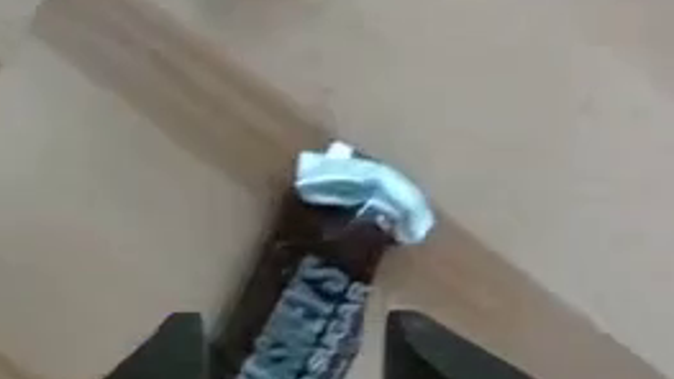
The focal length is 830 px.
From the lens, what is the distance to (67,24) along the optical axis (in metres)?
0.158

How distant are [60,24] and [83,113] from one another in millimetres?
18

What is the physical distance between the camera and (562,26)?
16.7 centimetres

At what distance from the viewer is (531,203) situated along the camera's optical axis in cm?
17.0

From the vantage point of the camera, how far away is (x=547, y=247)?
17.1 centimetres

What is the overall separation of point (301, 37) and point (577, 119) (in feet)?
0.185

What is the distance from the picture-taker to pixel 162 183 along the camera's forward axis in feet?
0.534

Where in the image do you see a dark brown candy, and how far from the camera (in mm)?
(306, 329), 155 mm

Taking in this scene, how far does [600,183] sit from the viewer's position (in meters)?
0.171

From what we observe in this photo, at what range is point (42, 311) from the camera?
0.163 m

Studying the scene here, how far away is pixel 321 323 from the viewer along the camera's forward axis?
155mm

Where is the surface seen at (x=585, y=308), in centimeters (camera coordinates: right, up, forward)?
(4.9, -2.4, 17.3)

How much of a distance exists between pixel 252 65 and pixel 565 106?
61 millimetres

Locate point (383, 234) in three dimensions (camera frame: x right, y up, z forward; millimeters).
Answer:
(8, -8, 157)

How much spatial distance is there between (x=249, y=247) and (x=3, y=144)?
2.09 inches
